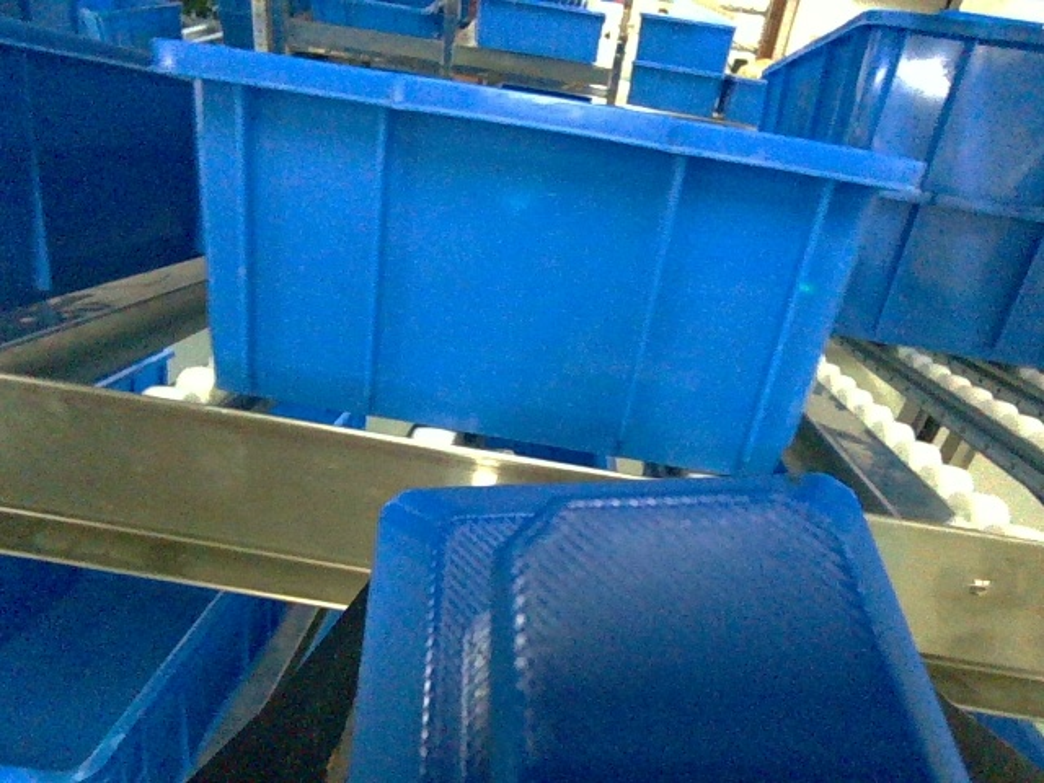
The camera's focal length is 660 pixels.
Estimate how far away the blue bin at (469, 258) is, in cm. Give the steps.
Actual size ~ 29.7 cm
Edge pixels: (204, 217), (832, 316)
Size in the image = sqrt((832 - 204)**2 + (316 - 217)**2) = 636 px
Depth = focal length * actual size / size in the image = 660 * 29.7 / 636 = 30.8 cm
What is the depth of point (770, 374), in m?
0.32
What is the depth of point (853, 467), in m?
0.34
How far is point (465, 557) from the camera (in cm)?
8.1
